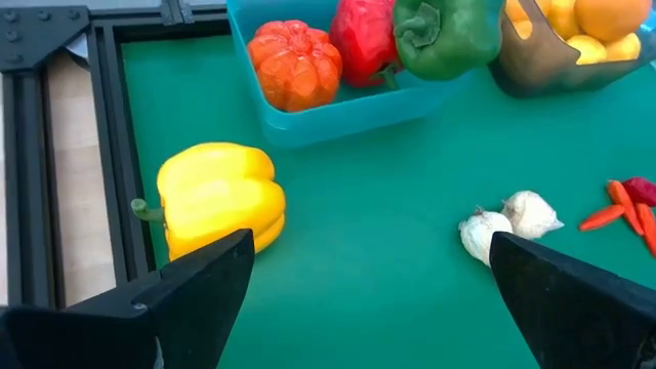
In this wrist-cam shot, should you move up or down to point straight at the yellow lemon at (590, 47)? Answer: Up.
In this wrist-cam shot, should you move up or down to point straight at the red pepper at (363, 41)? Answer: Up.
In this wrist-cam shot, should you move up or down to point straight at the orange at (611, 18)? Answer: Up.
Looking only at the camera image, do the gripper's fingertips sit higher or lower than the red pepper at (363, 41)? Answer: Lower.
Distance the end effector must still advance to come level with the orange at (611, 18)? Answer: 29.4 centimeters.
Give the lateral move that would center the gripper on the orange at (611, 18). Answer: 28.6 centimeters to the right.
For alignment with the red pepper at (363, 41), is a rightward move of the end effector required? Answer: Yes.
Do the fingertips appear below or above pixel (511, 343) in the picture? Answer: Above.
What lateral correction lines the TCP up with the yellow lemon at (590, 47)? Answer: 27.2 centimeters to the right.
